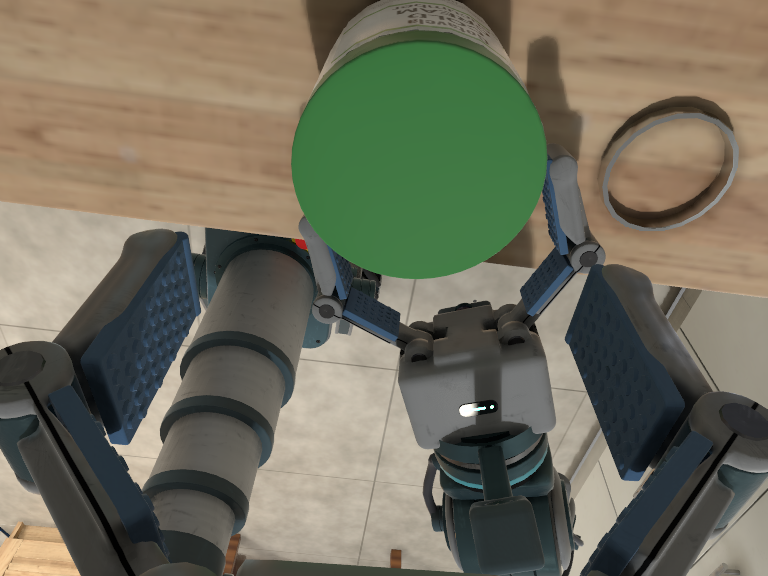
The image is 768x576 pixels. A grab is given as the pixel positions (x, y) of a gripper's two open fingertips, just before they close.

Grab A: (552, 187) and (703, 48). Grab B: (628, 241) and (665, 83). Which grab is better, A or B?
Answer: B

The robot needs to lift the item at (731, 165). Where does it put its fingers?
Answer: [[591, 224], [746, 105]]

